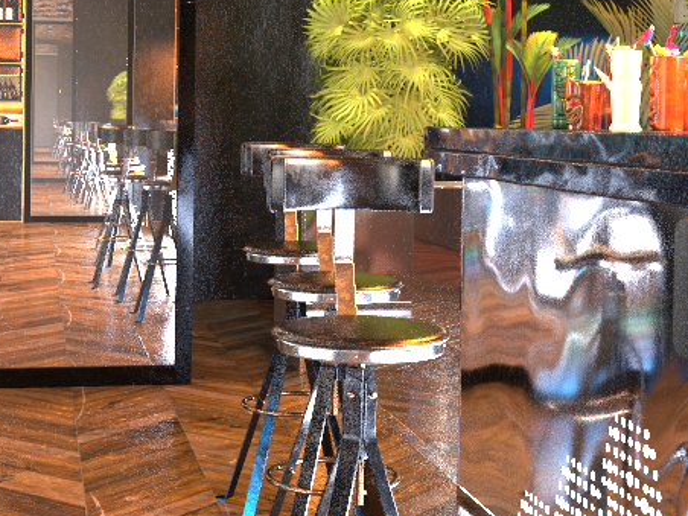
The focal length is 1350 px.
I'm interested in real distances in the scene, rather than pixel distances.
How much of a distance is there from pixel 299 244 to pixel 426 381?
236cm

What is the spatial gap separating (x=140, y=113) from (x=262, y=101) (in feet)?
9.58

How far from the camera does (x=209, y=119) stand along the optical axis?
8.70 metres

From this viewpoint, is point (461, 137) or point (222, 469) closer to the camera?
point (461, 137)

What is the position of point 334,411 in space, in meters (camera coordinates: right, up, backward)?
(-0.02, -0.36, -3.26)

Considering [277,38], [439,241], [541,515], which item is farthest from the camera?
[277,38]

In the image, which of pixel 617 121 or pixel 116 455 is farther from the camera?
pixel 116 455

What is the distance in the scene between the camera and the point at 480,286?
13.5 ft

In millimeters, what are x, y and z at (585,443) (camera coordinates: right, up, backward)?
(586, -449, -3358)

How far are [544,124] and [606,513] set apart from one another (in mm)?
4279

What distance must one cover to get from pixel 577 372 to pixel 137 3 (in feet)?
10.4

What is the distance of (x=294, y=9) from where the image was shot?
874 centimetres

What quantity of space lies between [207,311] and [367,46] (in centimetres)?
273

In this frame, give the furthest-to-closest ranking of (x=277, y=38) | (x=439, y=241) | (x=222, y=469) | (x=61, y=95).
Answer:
1. (x=277, y=38)
2. (x=439, y=241)
3. (x=61, y=95)
4. (x=222, y=469)

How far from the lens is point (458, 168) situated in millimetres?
3924

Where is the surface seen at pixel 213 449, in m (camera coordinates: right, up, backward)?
(-0.47, -0.68, -4.88)

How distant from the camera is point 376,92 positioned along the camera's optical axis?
610 cm

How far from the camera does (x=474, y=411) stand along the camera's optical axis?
4.19 meters

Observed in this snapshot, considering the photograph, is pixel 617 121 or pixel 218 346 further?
pixel 218 346

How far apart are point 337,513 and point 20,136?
12.3ft

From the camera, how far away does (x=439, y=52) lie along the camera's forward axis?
6583 millimetres

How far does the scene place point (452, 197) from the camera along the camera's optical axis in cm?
647

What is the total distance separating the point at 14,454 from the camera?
474cm
